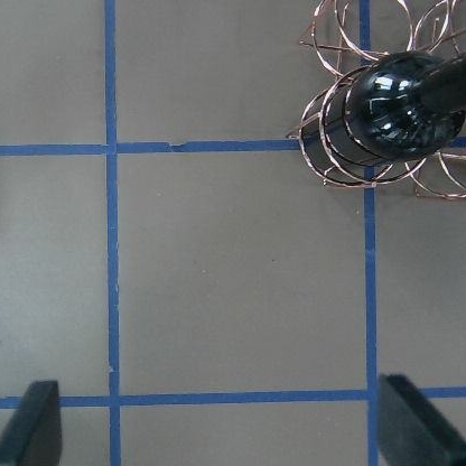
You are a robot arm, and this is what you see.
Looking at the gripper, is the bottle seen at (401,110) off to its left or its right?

right

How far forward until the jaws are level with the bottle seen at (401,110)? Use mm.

165 millimetres

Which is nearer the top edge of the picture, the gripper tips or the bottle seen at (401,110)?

the bottle seen at (401,110)

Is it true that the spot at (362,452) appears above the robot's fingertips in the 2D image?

no

